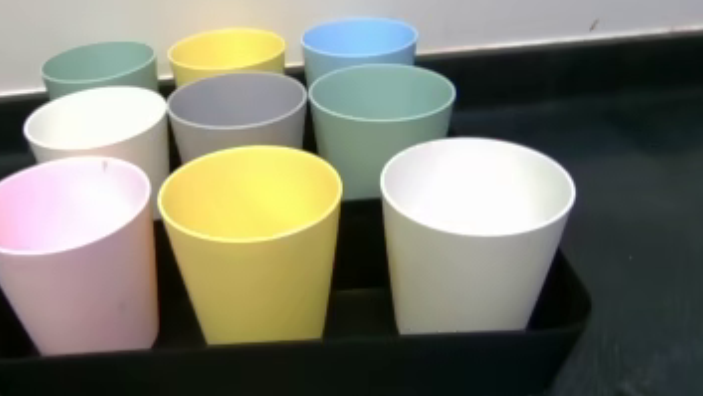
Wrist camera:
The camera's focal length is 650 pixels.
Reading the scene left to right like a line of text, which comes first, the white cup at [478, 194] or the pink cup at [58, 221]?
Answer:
the pink cup
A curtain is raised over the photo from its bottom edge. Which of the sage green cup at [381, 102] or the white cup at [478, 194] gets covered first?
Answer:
the white cup
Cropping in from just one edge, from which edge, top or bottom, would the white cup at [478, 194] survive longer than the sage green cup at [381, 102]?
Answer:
top
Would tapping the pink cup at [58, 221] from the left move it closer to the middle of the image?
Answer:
yes
